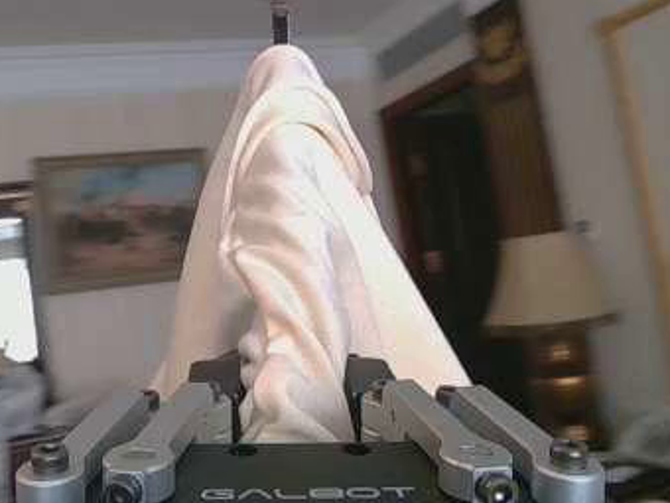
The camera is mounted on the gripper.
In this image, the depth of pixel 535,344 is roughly 288 centimeters.
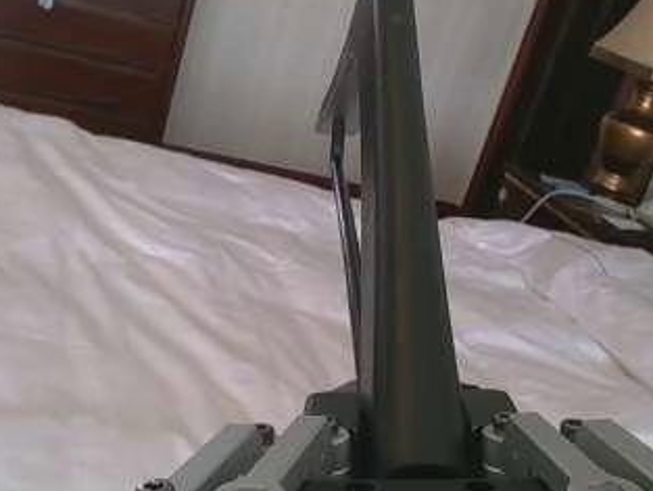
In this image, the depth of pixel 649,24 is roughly 247 centimeters.
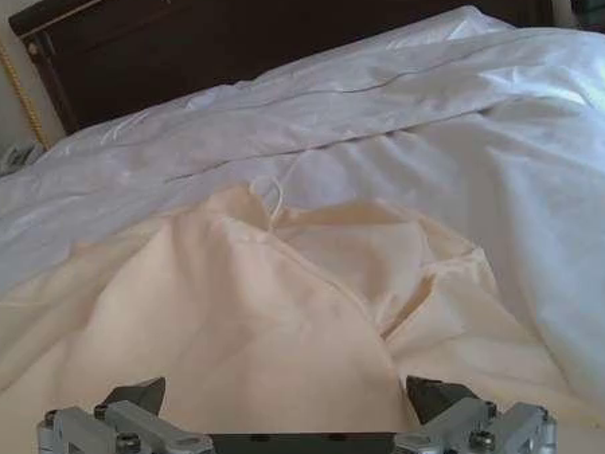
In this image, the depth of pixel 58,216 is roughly 89 centimeters.
